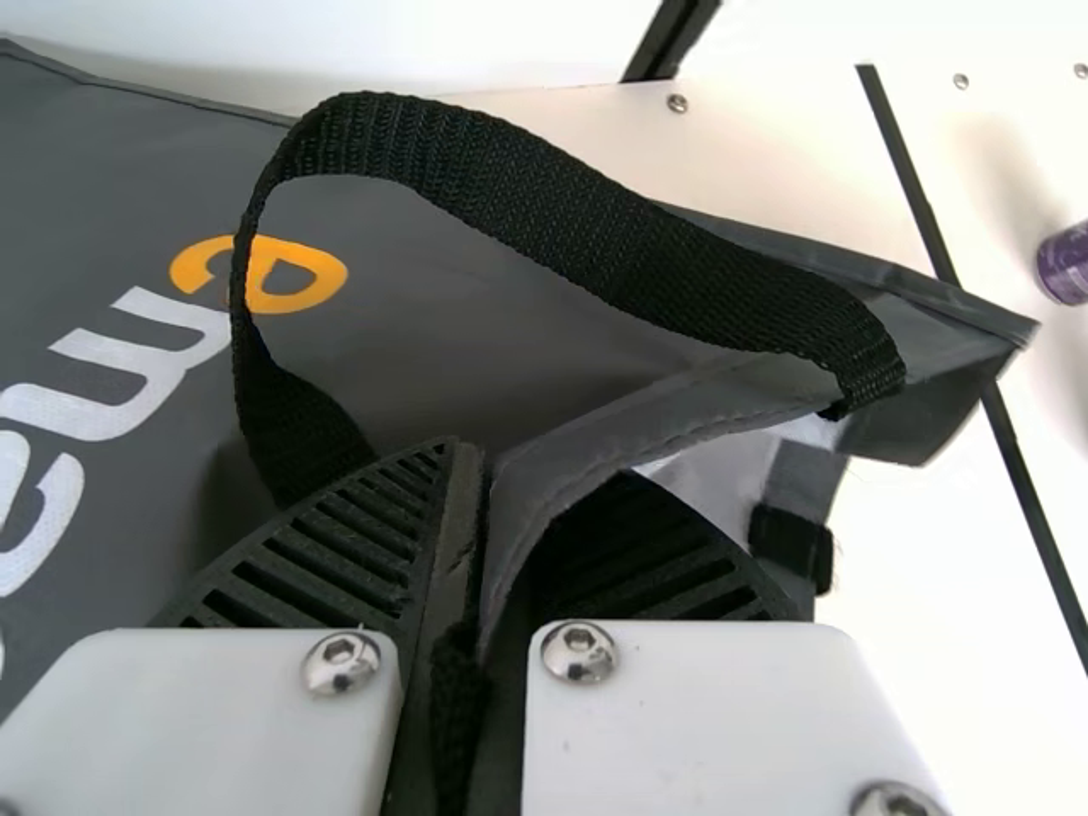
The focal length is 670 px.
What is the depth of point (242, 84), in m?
0.345
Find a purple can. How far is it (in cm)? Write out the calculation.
Pixel: (1063, 254)
Endpoints: (1062, 232), (1062, 301)
Span in the image = 301 - 232 = 69 px
True span ≈ 5.0 cm
Depth = focal length * true span / span in the image = 670 * 5.0 / 69 = 48.6 cm
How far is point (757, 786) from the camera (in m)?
0.058
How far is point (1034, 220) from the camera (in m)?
0.499
